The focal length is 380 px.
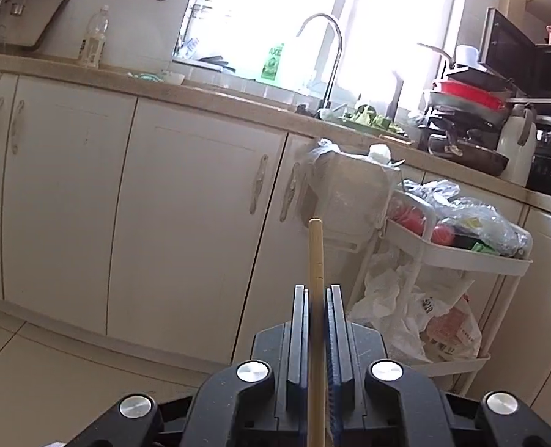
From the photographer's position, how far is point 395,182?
29.40 inches

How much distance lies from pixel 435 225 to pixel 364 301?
22.8 cm

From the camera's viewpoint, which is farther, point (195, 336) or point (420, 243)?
point (195, 336)

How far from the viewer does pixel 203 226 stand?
0.91 metres

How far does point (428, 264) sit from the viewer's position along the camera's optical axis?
0.73 metres

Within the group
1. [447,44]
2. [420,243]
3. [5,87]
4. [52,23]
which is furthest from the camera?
[447,44]

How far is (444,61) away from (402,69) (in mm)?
193

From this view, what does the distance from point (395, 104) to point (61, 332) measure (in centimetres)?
135.9

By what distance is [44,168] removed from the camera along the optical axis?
83.1 centimetres

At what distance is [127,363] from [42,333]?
291 millimetres

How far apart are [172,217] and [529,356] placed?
1.01m

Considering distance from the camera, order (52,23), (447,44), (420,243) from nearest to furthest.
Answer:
(420,243) → (52,23) → (447,44)

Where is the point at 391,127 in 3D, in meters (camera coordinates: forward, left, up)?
(0.977, -0.315, 0.264)

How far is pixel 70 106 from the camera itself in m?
0.80

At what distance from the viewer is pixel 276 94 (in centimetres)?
134.4

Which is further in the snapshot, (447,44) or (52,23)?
(447,44)

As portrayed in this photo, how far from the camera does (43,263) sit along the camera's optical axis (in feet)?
2.96

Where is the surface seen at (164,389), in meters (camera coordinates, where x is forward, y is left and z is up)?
(0.944, 0.313, -0.459)

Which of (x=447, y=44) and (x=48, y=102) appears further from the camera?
(x=447, y=44)

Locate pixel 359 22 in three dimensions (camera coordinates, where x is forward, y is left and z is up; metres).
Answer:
(1.368, -0.332, 0.826)

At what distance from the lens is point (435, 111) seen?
1.24 metres

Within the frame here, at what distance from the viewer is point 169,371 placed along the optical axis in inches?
40.19

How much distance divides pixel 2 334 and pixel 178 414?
46.38 inches
